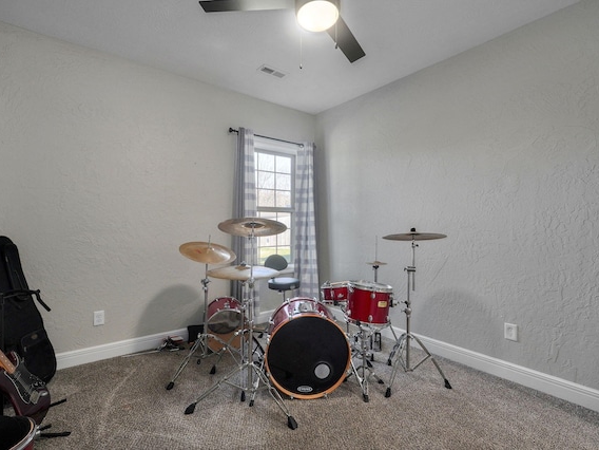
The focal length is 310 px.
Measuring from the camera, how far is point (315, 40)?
2.42 metres

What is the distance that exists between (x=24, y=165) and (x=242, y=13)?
76.5 inches

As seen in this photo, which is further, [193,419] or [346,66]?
[346,66]

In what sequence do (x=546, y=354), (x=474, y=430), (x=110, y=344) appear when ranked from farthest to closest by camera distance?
(x=110, y=344), (x=546, y=354), (x=474, y=430)

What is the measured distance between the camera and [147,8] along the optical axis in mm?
2076

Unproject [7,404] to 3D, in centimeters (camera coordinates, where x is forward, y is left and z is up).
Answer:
(189, 181, -111)

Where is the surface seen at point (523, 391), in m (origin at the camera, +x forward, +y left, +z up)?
(2.12, -1.55, -1.15)

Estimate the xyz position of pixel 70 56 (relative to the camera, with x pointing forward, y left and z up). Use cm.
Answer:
(243, 183, 134)

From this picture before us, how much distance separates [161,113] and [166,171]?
21.4 inches

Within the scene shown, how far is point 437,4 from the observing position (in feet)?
6.68

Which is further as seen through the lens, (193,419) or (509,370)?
(509,370)

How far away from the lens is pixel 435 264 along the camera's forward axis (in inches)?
109

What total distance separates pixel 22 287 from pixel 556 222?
3.69m

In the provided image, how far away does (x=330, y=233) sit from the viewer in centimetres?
382

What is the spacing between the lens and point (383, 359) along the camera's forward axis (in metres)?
2.63

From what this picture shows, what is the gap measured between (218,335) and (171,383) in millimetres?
565

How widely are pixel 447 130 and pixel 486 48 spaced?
0.65 meters

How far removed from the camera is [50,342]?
2208 mm

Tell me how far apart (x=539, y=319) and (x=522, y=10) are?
213 cm

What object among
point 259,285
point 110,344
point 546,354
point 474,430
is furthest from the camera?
point 259,285

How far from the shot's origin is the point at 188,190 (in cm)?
302

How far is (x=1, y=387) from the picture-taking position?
4.78 ft
